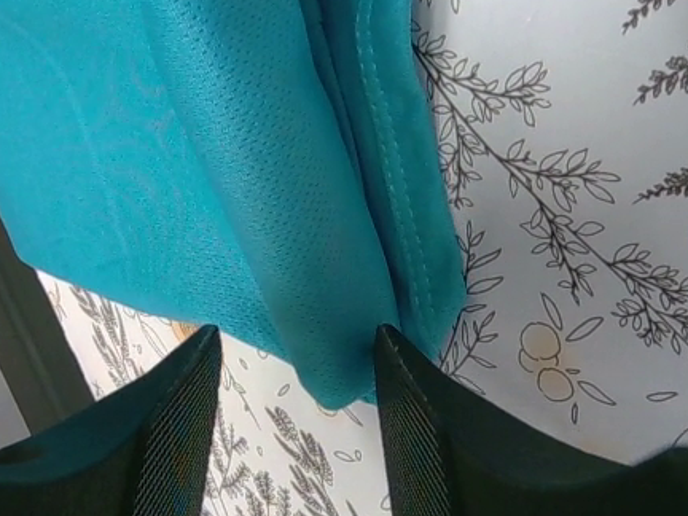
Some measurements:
In this image, the depth of the spot at <69, 311> is roughly 11.6 in.
Of the spot at <222, 53> and the spot at <145, 112>, the more distant from the viewpoint is the spot at <145, 112>.
Looking through the camera, the spot at <354, 424> is about 7.5 in away.
The z-distance from the camera to the spot at <523, 179> is 5.2 in.
From the camera's viewpoint, the closer of the spot at <446, 156> and the spot at <39, 223> is the spot at <446, 156>.
